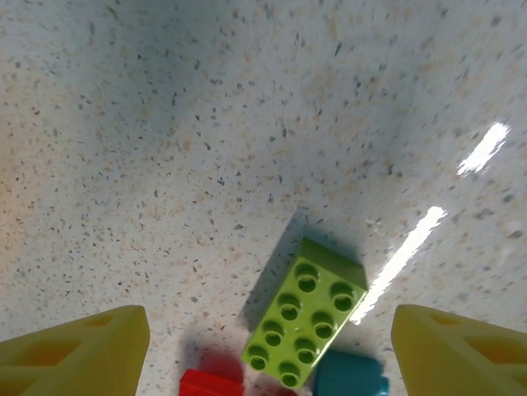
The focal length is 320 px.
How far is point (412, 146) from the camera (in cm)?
12.6
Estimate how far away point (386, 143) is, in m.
0.128
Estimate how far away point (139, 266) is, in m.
0.171
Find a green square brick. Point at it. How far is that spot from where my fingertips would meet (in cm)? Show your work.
Where the fingertips would meet: pixel (269, 321), depth ~ 9.3 cm
Green square brick: pixel (324, 286), depth ~ 13.1 cm
Ahead = object depth - fingertip depth = 13.1 - 9.3 = 3.8 cm
Right of the fingertips ~ 2.3 cm
Down from the fingertips ~ 0.0 cm
Straight-line distance = sqrt(ahead**2 + right**2 + down**2) = sqrt(3.8**2 + 2.3**2 + 0.0**2) = 4.4 cm
